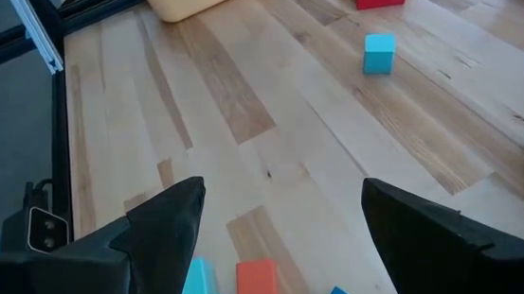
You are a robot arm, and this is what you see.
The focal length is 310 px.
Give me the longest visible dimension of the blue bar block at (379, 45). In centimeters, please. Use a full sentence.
Physically, the blue bar block at (379, 45) is about 4.3 cm in length.

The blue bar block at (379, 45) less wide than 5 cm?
yes

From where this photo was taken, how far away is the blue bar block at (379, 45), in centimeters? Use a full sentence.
The camera is separated from the blue bar block at (379, 45) by 33.1 cm.

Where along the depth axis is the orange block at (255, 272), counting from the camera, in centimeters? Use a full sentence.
Looking through the camera, the orange block at (255, 272) is about 22.9 cm away.

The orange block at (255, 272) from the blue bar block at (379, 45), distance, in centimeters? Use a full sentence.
The actual distance between the orange block at (255, 272) and the blue bar block at (379, 45) is close to 26.2 cm.

